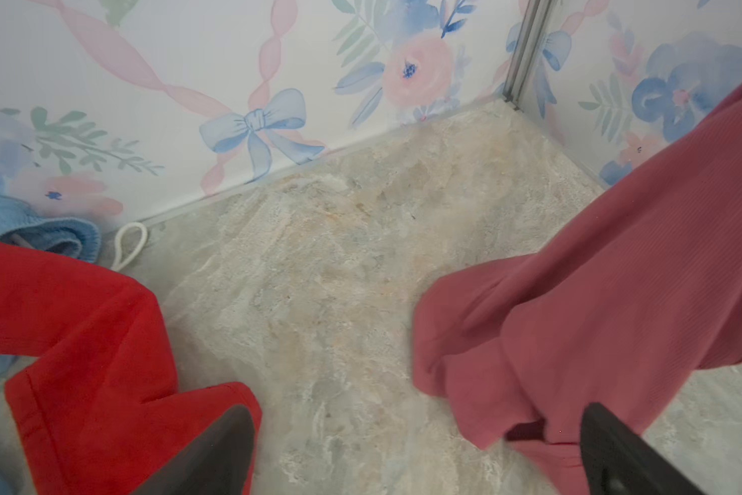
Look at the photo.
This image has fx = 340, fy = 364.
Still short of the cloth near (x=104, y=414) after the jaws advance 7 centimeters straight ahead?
yes

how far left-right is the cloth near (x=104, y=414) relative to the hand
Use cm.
left by 25.9 centimeters

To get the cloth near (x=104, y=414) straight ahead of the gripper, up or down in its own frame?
down

